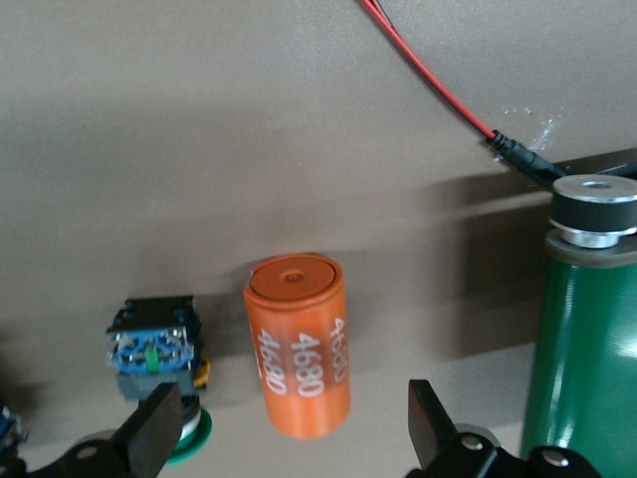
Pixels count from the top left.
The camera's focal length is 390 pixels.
gap between jaw tips and the orange cylinder at x=295, y=291? -> It measures 4.2 cm.
